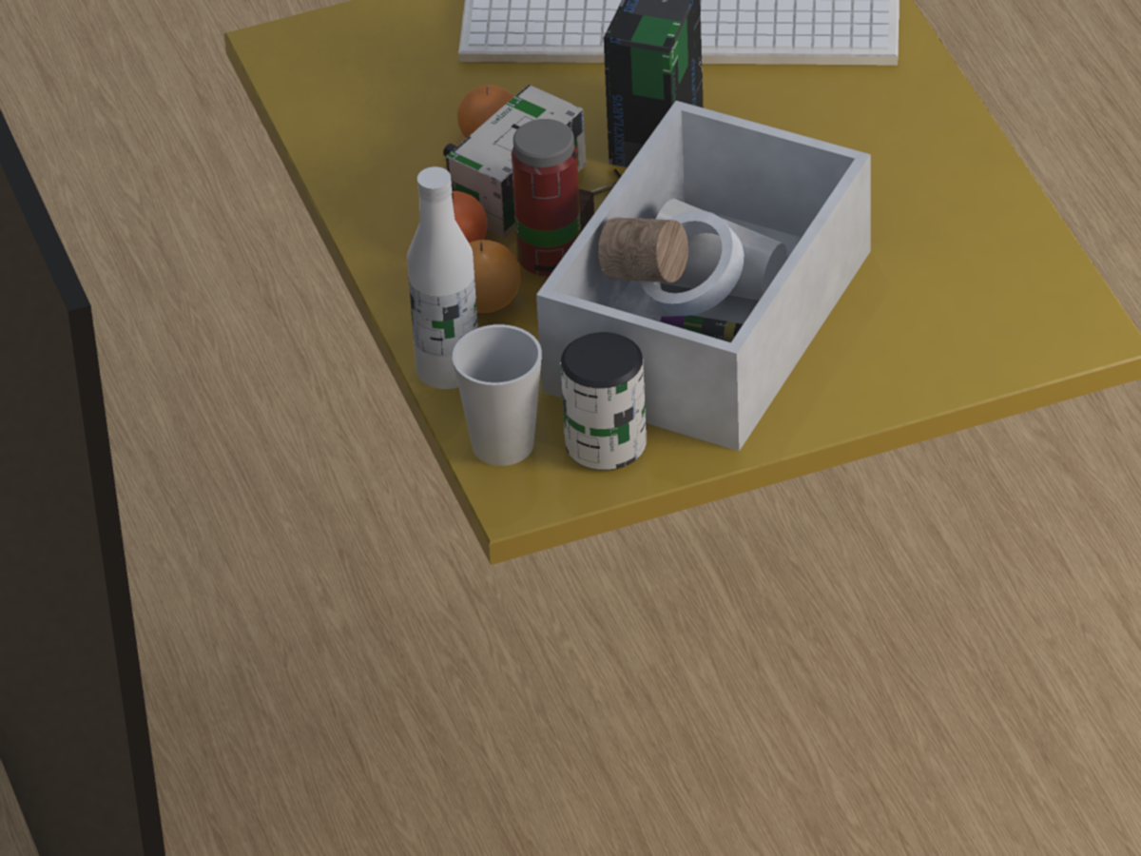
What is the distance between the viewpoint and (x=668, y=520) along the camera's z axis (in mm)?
5936

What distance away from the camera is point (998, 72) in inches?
255.63

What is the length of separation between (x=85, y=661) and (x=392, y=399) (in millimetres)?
1319

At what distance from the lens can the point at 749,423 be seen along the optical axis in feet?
15.720

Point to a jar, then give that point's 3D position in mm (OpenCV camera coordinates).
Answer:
(545, 194), at (-23, -217, 4893)

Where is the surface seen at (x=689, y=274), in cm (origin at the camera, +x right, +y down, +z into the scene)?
(11.1, -14.3, 489.7)

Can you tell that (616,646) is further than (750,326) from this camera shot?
Yes

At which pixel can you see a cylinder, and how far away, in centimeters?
(643, 249), 480.0 centimeters

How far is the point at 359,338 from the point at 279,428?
6.93 inches

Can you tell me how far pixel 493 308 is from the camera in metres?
4.912

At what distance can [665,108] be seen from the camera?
5.015 m

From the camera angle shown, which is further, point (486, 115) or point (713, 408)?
point (486, 115)

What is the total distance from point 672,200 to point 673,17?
0.190 m

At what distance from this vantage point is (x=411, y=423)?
6.070 m

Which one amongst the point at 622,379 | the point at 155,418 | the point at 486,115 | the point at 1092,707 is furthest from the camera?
the point at 155,418

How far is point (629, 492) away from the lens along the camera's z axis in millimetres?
4752

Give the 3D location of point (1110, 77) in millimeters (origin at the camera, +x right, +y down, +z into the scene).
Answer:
(665, -432, 6478)

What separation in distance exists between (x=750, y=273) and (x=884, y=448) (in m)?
0.211

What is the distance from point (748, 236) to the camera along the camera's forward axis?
4.889m
